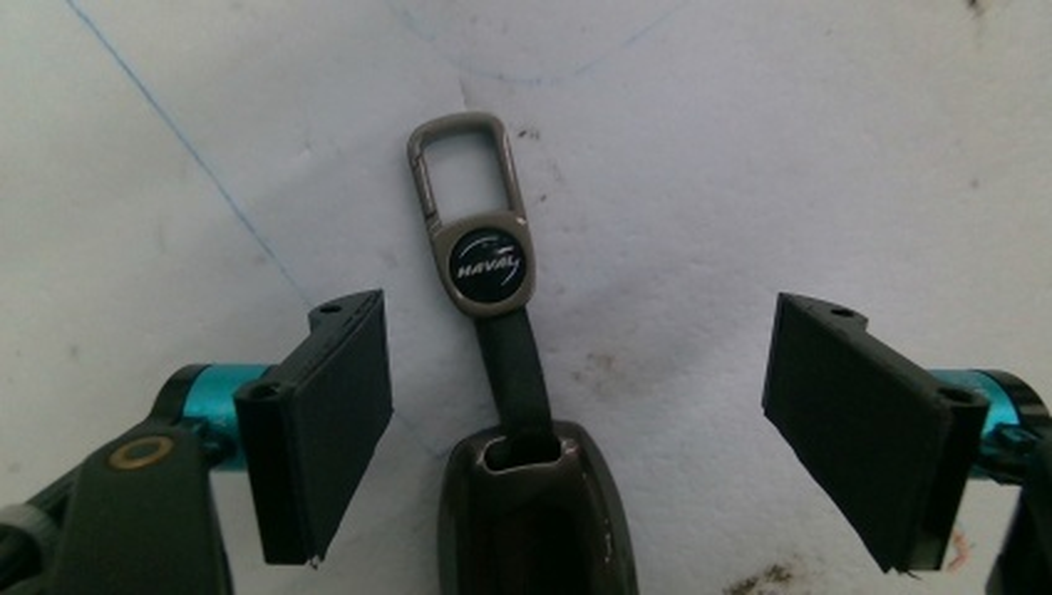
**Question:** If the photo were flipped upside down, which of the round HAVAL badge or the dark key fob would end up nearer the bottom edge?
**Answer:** the round HAVAL badge

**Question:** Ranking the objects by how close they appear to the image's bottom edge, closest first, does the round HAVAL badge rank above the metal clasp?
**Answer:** yes

